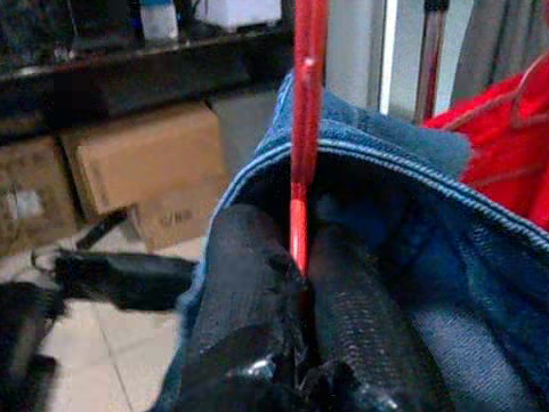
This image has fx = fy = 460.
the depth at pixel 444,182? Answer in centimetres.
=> Looks like 9.6 cm.
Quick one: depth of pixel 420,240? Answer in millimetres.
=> I'd say 119 mm.
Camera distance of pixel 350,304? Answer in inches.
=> Its depth is about 2.6 in.
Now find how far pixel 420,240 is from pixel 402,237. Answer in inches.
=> It's about 0.2 in.
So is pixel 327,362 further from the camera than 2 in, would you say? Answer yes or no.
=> Yes.
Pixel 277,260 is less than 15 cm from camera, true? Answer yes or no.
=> Yes.
